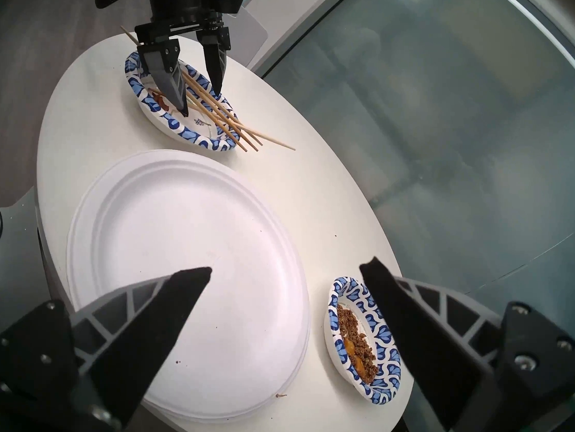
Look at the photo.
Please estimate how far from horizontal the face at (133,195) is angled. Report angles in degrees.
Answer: 32
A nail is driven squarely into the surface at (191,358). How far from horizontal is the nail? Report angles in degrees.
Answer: 85
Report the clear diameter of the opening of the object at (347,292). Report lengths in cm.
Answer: 16.1
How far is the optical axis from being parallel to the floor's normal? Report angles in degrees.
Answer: 60
